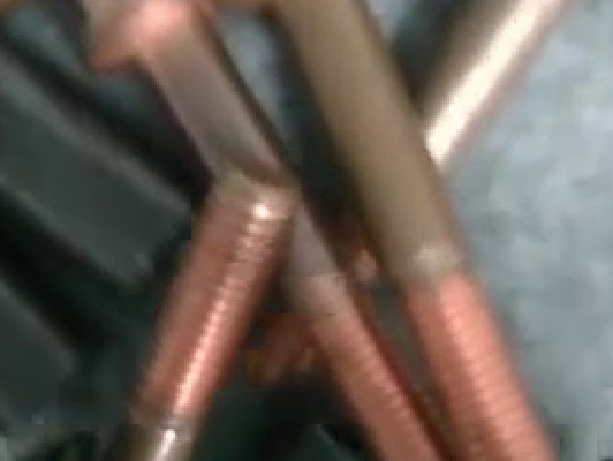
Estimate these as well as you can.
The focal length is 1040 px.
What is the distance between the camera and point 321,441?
Around 128 mm.

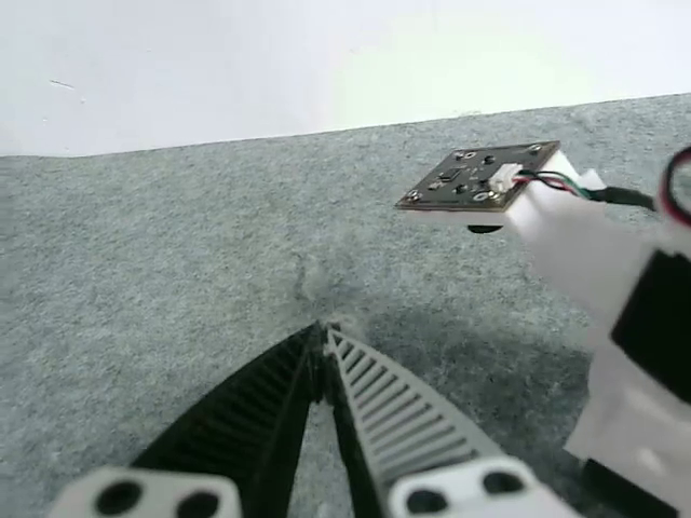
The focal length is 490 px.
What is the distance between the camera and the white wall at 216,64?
Around 439 mm.

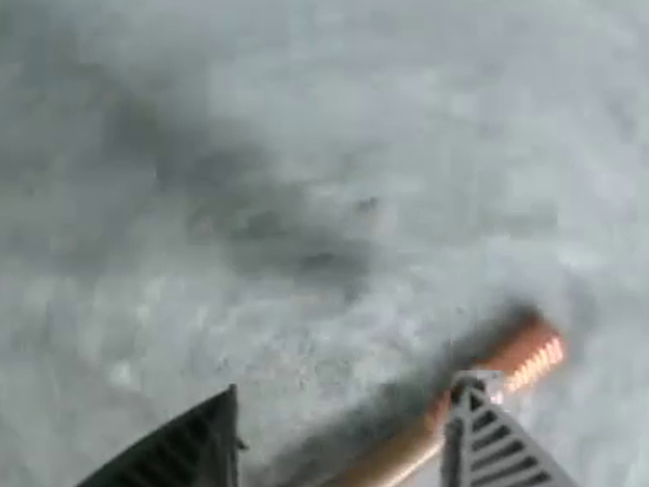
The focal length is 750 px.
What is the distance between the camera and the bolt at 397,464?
Around 156 mm.

